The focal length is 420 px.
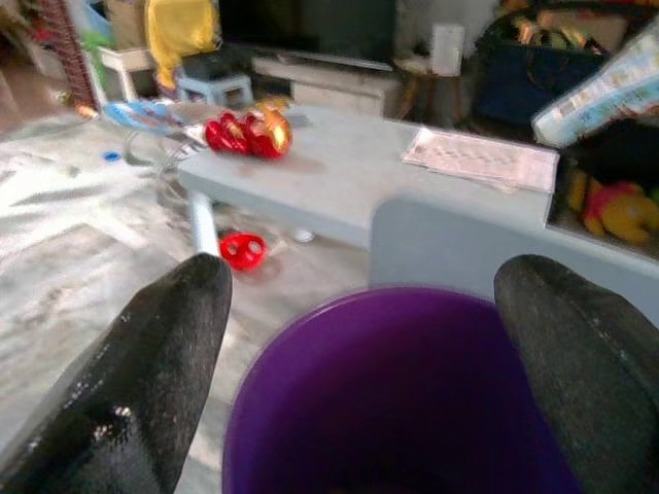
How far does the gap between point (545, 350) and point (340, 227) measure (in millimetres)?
639

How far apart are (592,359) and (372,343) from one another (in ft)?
1.105

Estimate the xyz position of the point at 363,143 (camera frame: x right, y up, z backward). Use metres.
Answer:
(0.079, 0.232, -0.975)

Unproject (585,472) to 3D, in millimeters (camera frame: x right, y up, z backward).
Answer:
(44, -39, -72)

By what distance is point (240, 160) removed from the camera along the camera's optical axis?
89.2 centimetres

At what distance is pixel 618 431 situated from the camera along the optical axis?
0.064m

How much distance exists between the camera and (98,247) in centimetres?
137.6

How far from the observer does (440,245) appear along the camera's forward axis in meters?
0.425

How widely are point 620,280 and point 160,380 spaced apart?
38.3 cm

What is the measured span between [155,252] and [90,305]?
26.3 centimetres

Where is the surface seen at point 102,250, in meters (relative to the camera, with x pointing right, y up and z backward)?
(-0.742, -0.024, -1.361)

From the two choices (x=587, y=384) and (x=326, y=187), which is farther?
(x=326, y=187)

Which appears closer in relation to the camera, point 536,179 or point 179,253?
point 536,179

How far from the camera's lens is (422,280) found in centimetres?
45.2

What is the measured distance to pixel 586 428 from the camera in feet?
0.232

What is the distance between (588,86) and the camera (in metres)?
1.045

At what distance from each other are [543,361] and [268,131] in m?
0.821

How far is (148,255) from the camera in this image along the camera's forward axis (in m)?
1.347

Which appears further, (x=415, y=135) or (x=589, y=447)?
(x=415, y=135)

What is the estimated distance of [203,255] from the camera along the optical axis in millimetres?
96

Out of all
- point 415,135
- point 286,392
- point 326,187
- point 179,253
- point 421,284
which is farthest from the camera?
point 179,253

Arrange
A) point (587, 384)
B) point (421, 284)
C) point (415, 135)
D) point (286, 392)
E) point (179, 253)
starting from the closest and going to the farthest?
1. point (587, 384)
2. point (286, 392)
3. point (421, 284)
4. point (415, 135)
5. point (179, 253)

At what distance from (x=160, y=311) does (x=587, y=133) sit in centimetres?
128.4
